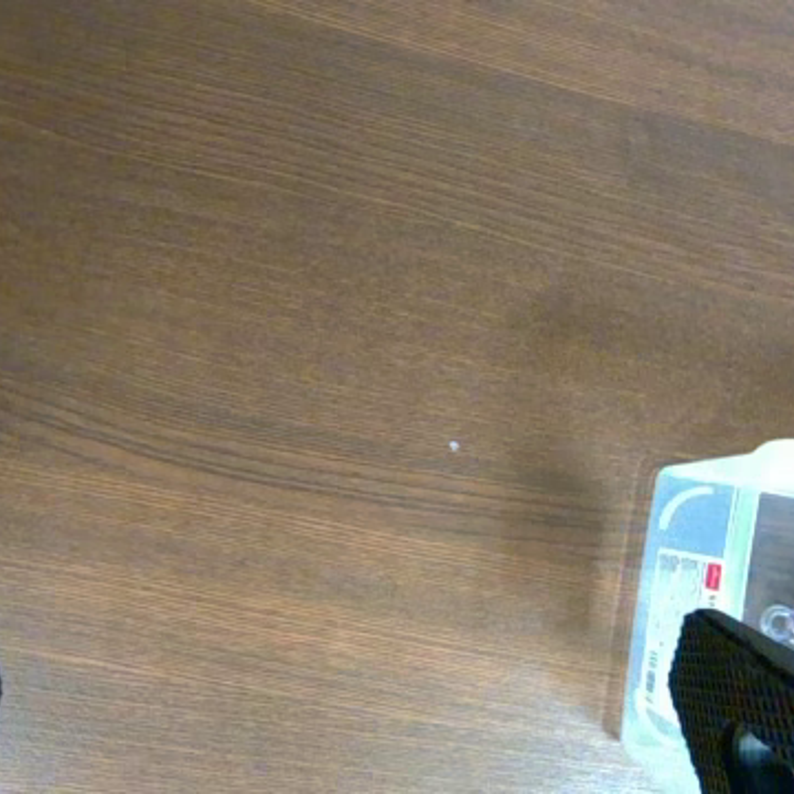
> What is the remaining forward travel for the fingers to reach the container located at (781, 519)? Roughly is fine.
11 inches
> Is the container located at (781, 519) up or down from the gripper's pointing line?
down
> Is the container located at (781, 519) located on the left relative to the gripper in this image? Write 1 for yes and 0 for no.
0
